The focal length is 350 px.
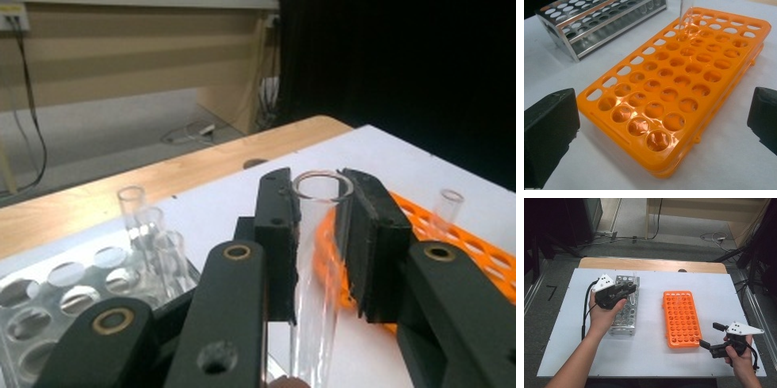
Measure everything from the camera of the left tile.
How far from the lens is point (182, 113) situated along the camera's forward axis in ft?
7.23

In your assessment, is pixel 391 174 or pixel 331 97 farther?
pixel 331 97

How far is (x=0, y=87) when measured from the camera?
1.24 metres

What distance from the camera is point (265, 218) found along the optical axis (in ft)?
0.27

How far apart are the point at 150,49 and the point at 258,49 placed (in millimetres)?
533

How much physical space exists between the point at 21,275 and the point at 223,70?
1651mm

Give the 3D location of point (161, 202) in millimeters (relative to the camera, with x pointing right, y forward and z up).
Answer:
(-103, 386, -10)

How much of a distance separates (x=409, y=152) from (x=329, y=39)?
0.96 meters

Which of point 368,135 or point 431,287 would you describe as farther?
point 368,135

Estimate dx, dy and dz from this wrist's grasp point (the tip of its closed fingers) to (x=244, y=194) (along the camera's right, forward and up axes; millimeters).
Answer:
(-32, 303, 1)

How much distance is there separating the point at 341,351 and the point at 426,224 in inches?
5.81

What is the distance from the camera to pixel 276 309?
0.281ft

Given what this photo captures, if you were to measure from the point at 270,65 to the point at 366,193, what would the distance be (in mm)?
1837

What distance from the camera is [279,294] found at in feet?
0.28

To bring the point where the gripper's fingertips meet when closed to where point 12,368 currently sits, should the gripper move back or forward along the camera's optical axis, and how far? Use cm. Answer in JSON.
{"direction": "forward", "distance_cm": 5.3}

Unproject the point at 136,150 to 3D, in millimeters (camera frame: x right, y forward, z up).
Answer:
(-609, 1802, 215)

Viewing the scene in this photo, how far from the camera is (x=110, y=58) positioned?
1397 mm

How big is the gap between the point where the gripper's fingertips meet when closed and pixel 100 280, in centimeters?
15.0

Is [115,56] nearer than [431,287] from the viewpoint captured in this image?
No

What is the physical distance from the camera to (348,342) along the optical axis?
0.27 metres

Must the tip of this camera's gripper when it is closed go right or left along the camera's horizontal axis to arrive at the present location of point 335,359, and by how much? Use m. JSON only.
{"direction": "right", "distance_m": 0.041}

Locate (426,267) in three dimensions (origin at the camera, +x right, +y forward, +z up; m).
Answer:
(0.033, 0.066, -0.014)

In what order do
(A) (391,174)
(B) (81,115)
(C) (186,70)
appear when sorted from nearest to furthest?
(A) (391,174) → (C) (186,70) → (B) (81,115)

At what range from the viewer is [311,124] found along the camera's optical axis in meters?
0.65

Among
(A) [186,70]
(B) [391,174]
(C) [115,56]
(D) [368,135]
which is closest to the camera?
(B) [391,174]

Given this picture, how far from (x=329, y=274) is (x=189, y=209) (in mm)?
306

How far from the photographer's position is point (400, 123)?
4.029 ft
